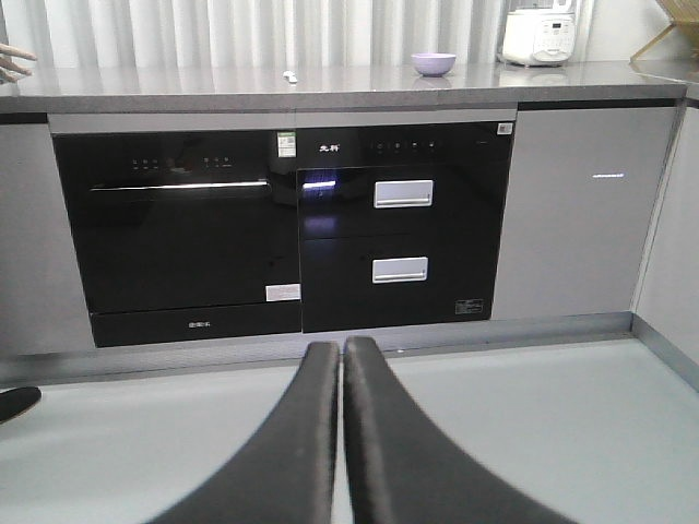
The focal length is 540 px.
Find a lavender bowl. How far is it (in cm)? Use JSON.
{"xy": [434, 64], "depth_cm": 155.0}
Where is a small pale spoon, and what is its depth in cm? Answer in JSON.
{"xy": [292, 74], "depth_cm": 157.6}
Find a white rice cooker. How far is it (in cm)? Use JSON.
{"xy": [537, 36], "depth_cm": 175.1}
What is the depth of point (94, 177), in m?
1.340
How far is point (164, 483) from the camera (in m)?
1.232
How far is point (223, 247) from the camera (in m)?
1.463
